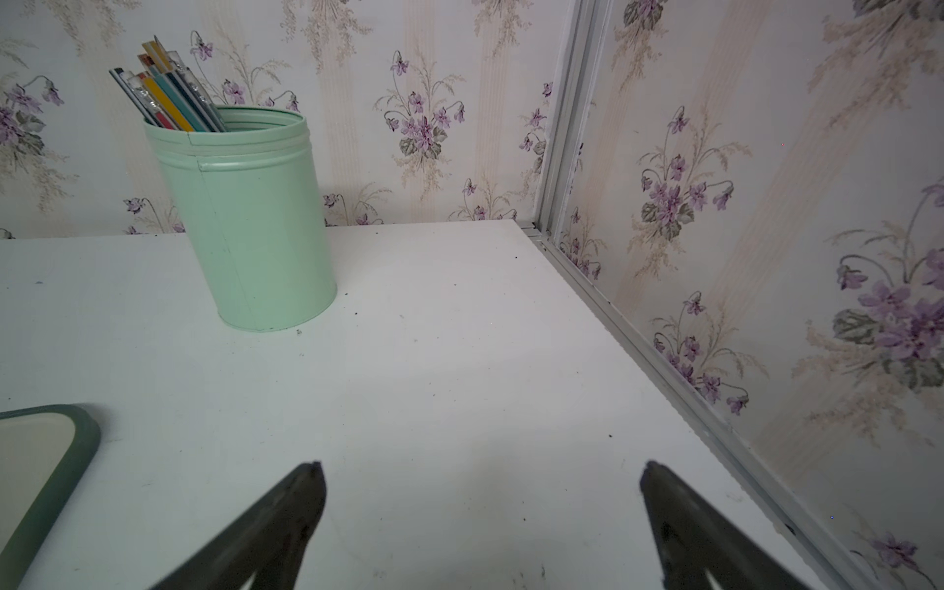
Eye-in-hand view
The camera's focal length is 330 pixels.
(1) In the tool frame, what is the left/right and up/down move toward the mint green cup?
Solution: Left by 16.9 cm / up by 2.4 cm
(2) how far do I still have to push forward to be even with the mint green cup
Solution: Approx. 18.3 cm
